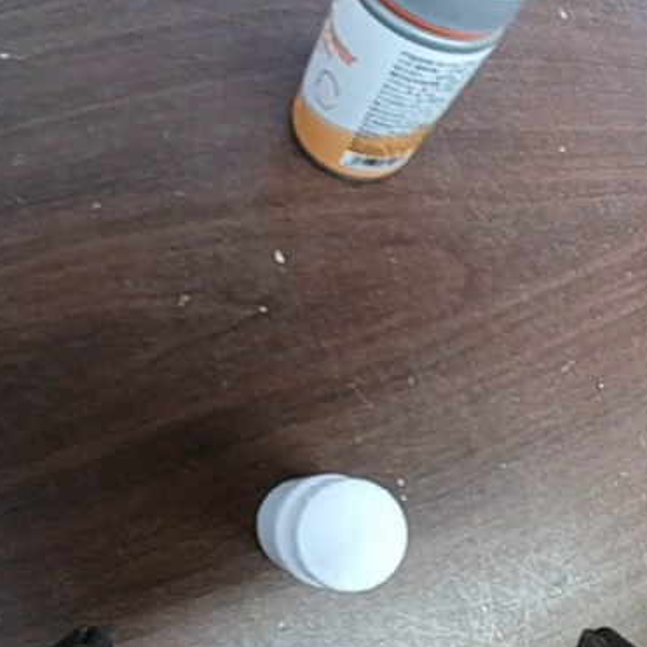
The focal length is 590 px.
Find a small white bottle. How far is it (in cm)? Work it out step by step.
Position in the image: (330, 529)
Edge pixels: (320, 587), (344, 476)
Size in pixels = sqrt((344 - 320)^2 + (587 - 476)^2) = 114 px
Actual size ≈ 2.9 cm
Distance from the camera = focal length * actual size / size in pixels = 590 * 2.9 / 114 = 15.0 cm
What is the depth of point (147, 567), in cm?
17.9
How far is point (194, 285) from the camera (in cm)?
20.4
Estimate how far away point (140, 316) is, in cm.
19.6
